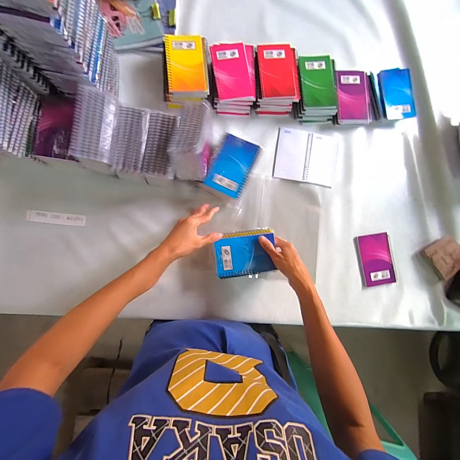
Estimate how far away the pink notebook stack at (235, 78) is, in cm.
53.9
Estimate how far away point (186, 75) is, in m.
0.496
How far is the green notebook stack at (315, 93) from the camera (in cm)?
56.6
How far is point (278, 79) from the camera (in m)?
0.522
